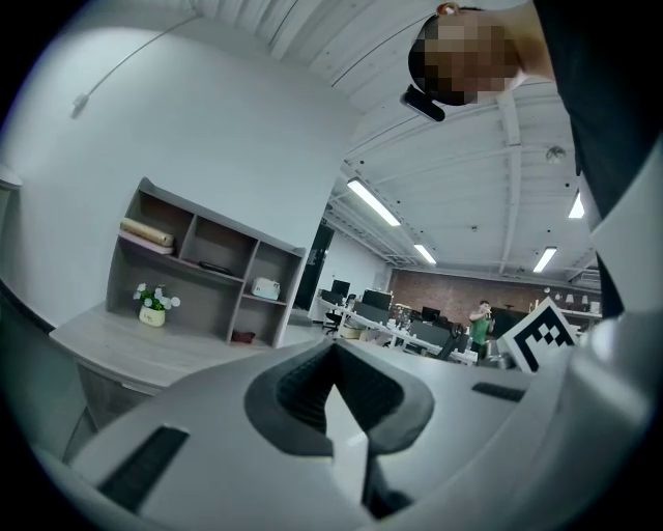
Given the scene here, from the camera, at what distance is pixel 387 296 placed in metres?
2.575

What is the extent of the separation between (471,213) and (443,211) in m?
0.471

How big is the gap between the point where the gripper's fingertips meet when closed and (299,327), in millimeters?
3587

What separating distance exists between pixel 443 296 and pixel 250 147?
18.196 ft

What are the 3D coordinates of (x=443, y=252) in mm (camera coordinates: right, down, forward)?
(3093, -344, 3804)

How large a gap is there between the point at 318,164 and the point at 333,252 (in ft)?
10.699

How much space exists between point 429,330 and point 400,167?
87.62 inches

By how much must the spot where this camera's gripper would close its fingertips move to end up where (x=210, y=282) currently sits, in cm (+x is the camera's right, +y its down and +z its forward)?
(-61.5, 3.5, 55.3)

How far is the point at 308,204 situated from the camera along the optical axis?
3.169 ft

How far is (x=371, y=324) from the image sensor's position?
8.134 ft

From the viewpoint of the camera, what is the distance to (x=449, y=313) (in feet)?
13.074

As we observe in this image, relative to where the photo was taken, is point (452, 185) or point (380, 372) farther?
point (452, 185)

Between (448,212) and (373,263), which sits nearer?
(448,212)

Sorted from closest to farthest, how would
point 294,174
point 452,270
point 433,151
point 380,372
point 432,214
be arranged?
point 380,372, point 294,174, point 433,151, point 432,214, point 452,270

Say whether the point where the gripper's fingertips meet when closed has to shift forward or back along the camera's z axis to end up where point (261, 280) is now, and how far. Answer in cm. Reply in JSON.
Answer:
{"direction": "forward", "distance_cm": 64.3}

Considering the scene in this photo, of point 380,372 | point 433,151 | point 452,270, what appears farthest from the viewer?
point 452,270

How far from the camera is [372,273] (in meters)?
5.106

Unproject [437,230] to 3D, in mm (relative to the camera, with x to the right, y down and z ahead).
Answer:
(2232, -726, 2919)

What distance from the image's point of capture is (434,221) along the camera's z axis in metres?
2.655

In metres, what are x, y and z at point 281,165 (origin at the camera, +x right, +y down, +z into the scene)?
(-0.310, -0.602, 0.827)

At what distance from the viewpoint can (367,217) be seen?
3.384 meters

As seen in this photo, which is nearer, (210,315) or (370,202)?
(210,315)

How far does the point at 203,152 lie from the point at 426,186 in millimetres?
2479

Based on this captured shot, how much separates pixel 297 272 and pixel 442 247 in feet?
13.386

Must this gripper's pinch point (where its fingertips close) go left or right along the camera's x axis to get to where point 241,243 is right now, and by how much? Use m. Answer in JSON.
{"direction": "left", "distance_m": 0.481}

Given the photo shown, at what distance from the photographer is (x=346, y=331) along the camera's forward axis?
2833mm

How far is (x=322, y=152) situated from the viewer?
99.2 cm
